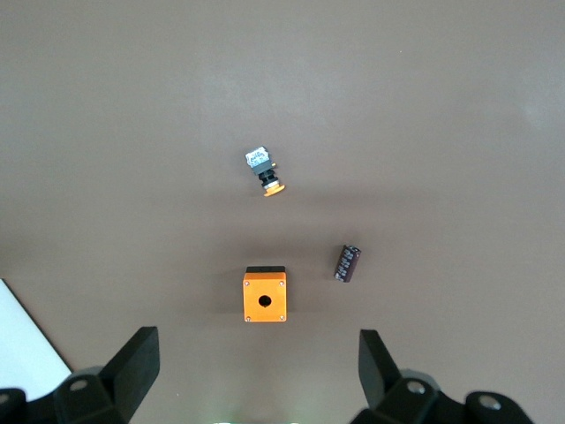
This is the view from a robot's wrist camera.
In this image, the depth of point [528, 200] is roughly 61 cm.
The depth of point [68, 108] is 56 cm.
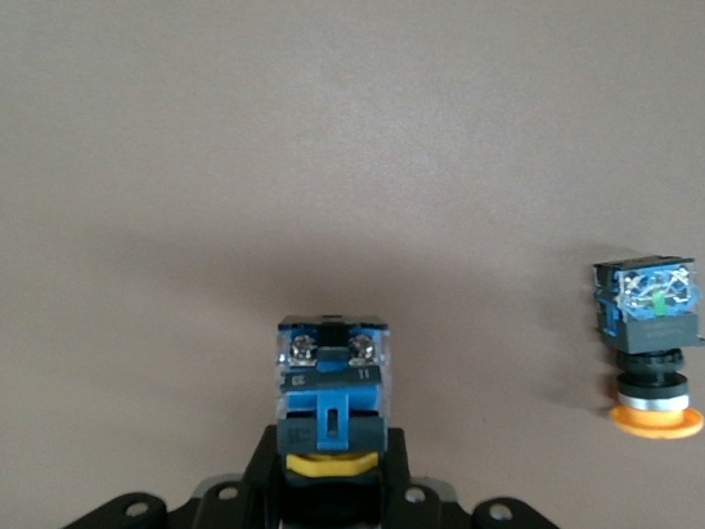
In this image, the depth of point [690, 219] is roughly 23 cm.
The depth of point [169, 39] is 24 cm.
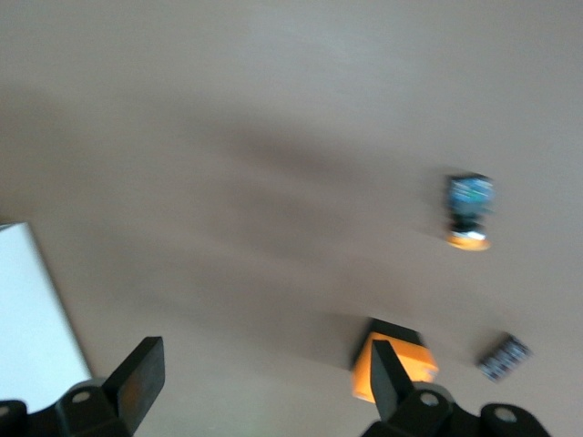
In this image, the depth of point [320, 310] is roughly 46 cm.
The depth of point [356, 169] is 39 cm.
